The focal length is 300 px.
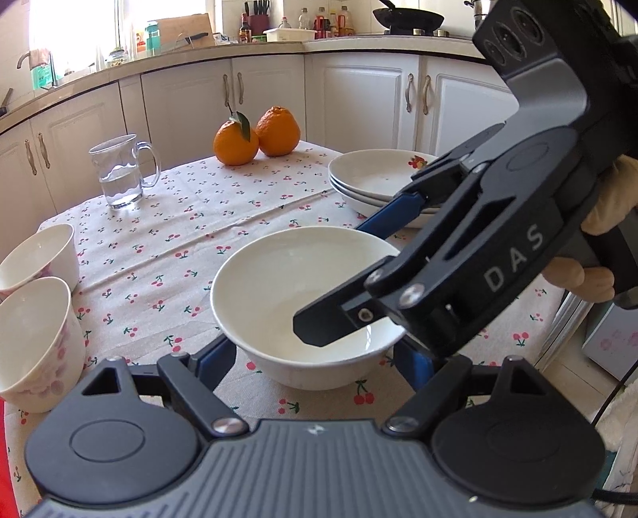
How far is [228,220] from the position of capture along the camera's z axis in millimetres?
324

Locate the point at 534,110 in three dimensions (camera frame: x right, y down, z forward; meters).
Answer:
(0.099, -0.071, 0.093)

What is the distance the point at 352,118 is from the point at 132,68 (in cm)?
90.9

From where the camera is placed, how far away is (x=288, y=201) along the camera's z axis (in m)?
0.36

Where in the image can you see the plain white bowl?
[303, 303]

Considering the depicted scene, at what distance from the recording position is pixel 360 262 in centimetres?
18.6

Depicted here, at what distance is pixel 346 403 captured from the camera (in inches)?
6.15

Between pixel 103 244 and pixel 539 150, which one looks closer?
pixel 539 150

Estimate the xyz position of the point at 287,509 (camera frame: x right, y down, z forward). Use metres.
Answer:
(-0.004, 0.038, 0.035)

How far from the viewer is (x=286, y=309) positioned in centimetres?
18.6

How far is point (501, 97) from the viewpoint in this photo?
0.64m

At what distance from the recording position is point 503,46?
3.37 inches

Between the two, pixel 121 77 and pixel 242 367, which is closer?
pixel 242 367

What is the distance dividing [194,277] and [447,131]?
0.94 m

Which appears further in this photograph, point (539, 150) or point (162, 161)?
point (162, 161)

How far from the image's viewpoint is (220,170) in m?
0.47

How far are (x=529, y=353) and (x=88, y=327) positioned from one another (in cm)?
35.1

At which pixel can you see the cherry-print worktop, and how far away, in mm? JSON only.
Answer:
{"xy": [239, 207], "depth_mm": 350}

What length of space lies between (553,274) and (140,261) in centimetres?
33.2
